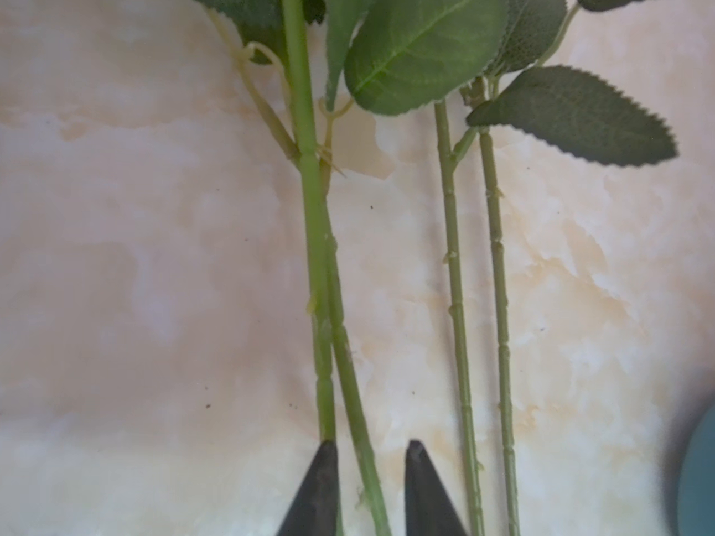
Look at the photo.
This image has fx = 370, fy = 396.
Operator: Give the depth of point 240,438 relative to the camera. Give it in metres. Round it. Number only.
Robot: 0.12
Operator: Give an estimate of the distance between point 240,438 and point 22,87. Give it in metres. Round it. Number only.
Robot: 0.11
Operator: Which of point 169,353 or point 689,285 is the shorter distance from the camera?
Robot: point 169,353
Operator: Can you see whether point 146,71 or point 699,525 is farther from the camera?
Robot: point 699,525
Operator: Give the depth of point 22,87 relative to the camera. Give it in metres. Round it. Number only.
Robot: 0.11
